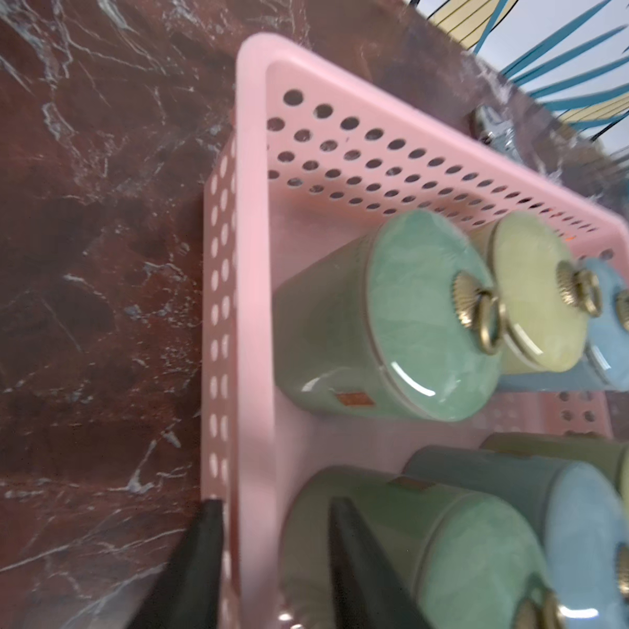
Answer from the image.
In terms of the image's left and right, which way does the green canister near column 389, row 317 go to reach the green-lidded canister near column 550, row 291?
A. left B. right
B
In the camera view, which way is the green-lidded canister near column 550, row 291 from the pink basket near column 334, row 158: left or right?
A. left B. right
B
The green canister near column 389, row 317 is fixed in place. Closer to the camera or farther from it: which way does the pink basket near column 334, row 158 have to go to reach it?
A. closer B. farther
A
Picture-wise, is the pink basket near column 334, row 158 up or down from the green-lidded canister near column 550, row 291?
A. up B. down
A
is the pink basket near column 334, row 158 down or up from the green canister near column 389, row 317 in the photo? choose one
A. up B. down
A
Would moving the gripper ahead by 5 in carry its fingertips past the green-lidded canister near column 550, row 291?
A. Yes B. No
A
